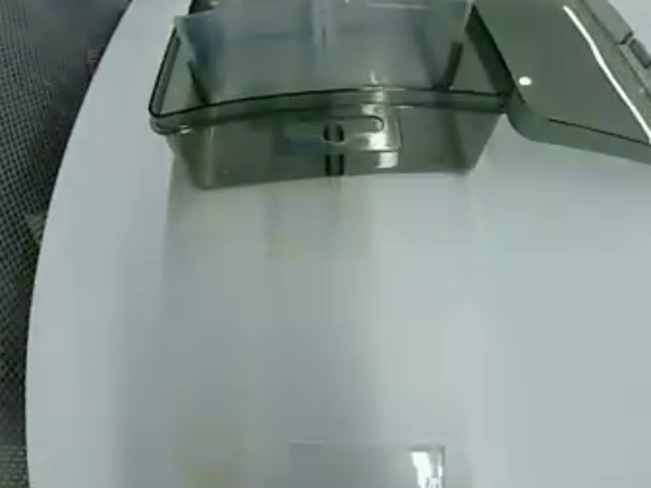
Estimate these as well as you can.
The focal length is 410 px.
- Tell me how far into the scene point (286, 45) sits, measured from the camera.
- 15.5 centimeters.
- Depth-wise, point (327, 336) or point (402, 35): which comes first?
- Point (327, 336).
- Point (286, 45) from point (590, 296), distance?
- 15.5 centimeters.
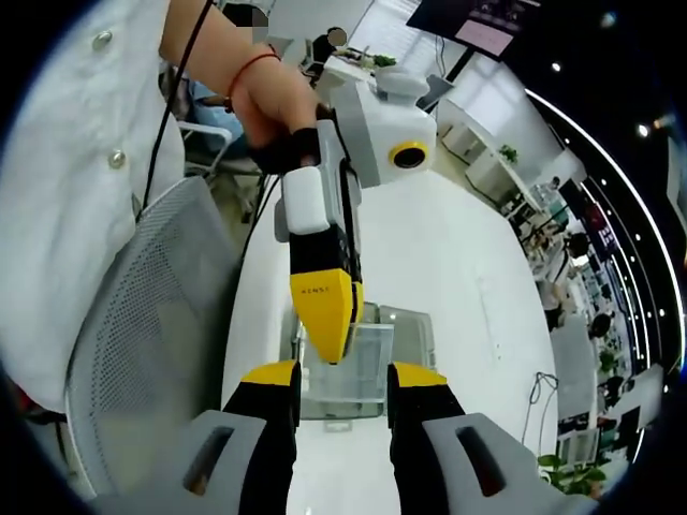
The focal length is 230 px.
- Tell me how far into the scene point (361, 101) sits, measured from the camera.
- 10.9 centimeters.
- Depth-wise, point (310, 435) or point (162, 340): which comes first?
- Point (162, 340).
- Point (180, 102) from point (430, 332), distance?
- 115.7 centimeters.
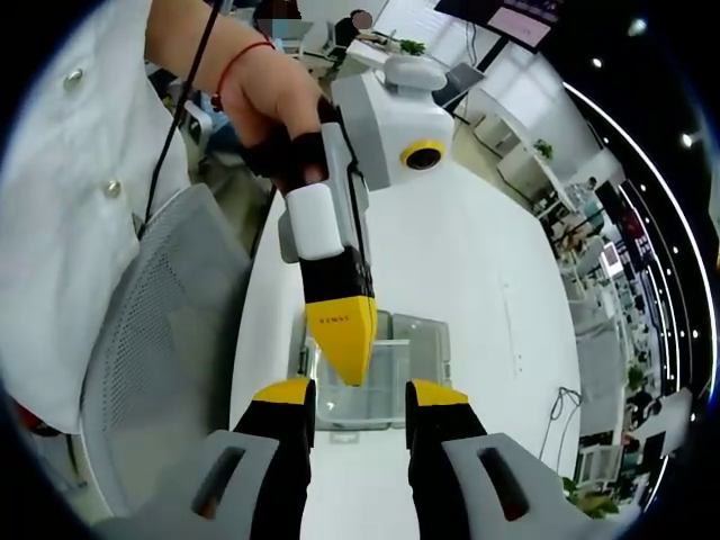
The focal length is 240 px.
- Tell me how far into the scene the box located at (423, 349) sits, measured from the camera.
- 34.5 centimeters.
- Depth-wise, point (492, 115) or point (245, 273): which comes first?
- Point (245, 273).
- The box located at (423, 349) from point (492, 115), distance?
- 496.5 centimeters.
